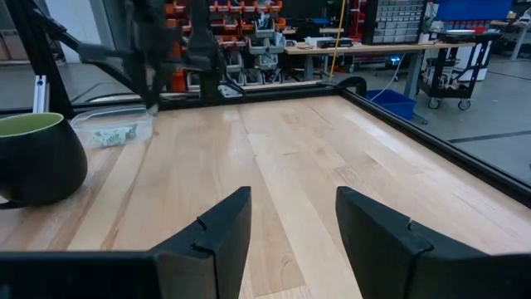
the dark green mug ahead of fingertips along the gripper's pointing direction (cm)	20.0
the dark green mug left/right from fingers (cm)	27.9 to the left
